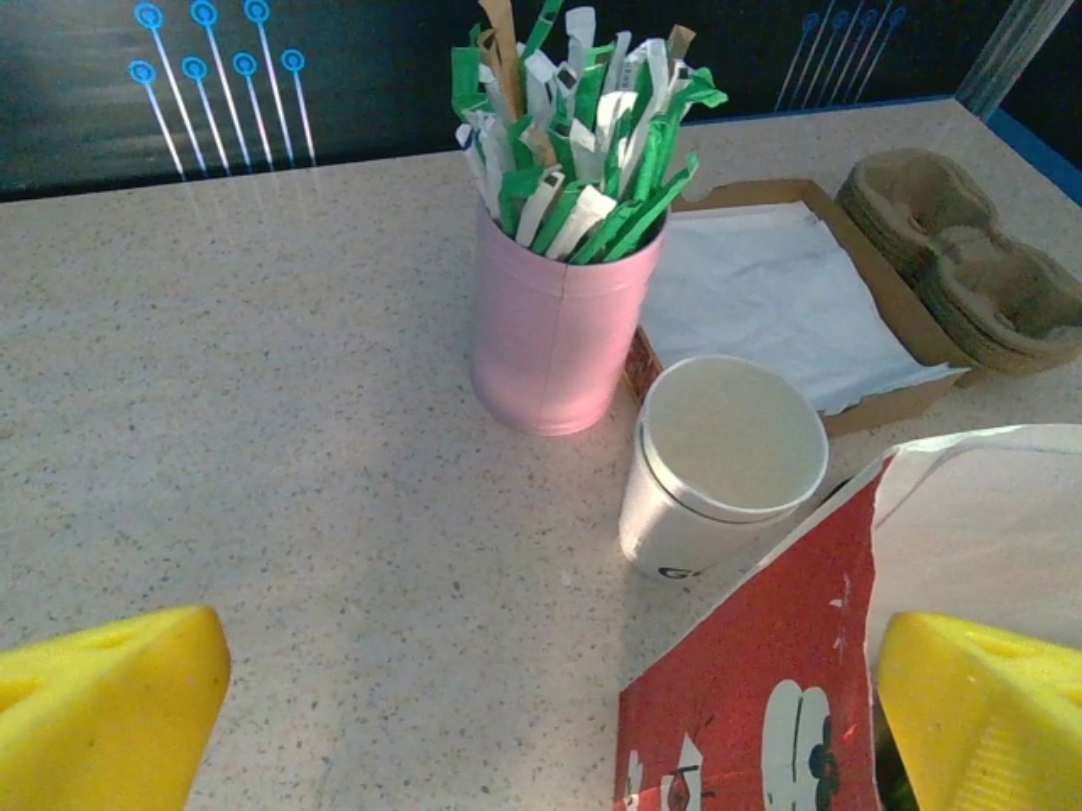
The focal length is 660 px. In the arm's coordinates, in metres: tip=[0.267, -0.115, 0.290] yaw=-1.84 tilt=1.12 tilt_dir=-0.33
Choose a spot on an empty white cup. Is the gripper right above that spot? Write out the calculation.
Empty white cup: at (726, 458)
Going straight down, the gripper lands: below the picture
Gap right in the picture ≈ 0.126 m
Gap up in the picture ≈ 0.171 m
Picture right, in the arm's axes = (cos(yaw), sin(yaw)) = (cos(-1.84), sin(-1.84)) = (-0.266, -0.964)
Picture up, in the arm's axes = (-sin(yaw), cos(yaw)) = (0.964, -0.266)
Move = gap right * picture right + gap up * picture up = 0.126 * (-0.266, -0.964) + 0.171 * (0.964, -0.266) = (0.131, -0.167) m
New position = tip + move = (0.267, -0.115) + (0.131, -0.167) = (0.398, -0.282) m
Distance to move = sqrt(0.131^2 + (-0.167)^2) = 0.212 m
Lined up (within 0.02 m)? 0.212 >= 0.02, so no
